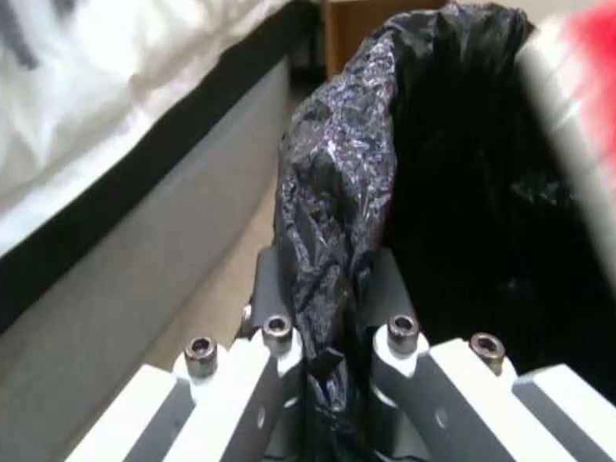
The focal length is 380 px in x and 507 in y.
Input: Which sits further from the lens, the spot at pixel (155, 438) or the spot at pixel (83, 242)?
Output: the spot at pixel (83, 242)
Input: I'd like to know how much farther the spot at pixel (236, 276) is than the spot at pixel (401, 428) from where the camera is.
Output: approx. 0.638 meters
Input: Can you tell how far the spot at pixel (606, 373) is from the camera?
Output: approx. 0.201 meters
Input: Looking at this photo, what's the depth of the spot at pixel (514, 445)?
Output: approx. 0.066 meters
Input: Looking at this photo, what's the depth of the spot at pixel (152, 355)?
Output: approx. 0.599 meters
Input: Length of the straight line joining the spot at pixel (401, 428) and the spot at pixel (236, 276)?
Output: approx. 0.658 meters
